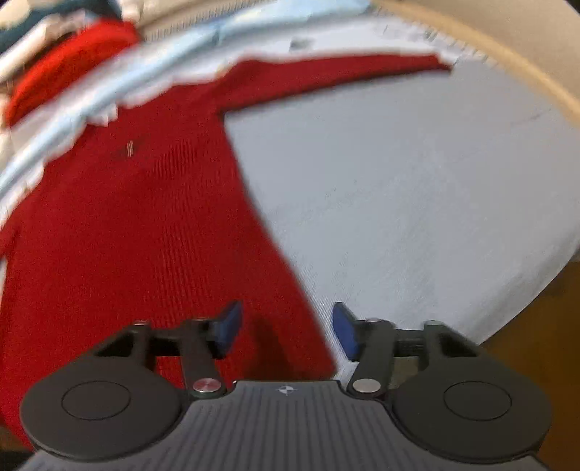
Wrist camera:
Looking at this photo, what's the depth of the sweater near <145, 236>? A rough figure will do.
250 mm.
Order the grey cloth near <417, 199> and the spot at pixel <455, 100> by distance to the camera: which is closest?
The grey cloth near <417, 199>.
Need the farther of the spot at pixel <371, 137> and the spot at pixel <117, 135> from the camera.
The spot at pixel <117, 135>.
Estimate depth: the spot at pixel <200, 195>. A rough figure will do.
269 mm.
